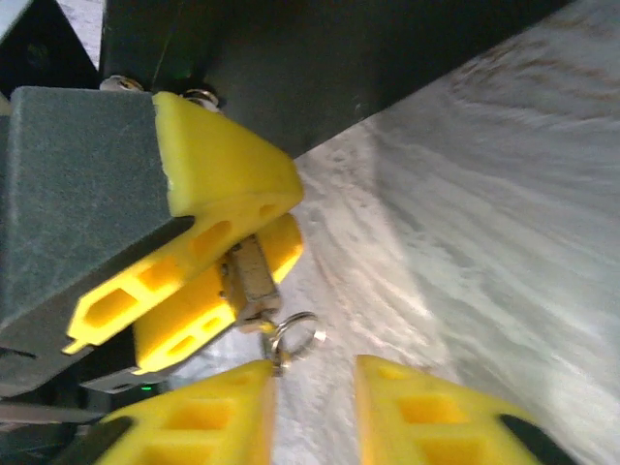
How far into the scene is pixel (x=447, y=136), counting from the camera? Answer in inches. approximately 4 in
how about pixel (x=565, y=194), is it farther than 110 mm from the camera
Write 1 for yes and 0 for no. 0
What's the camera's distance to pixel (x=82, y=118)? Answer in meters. approximately 0.08 m
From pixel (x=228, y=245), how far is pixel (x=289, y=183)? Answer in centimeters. approximately 2 cm
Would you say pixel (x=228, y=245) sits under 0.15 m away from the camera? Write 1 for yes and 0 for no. 1
